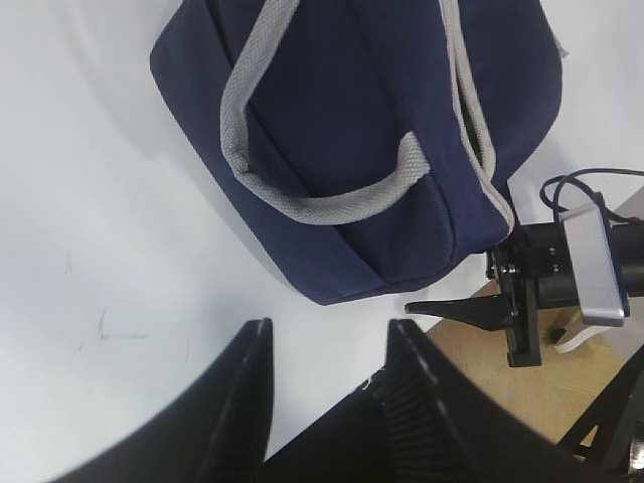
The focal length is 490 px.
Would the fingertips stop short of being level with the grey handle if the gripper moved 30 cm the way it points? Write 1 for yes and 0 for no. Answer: 0
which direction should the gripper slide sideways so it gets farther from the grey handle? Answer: left
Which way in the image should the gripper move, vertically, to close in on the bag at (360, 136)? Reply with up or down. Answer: up
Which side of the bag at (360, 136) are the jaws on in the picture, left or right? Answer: left
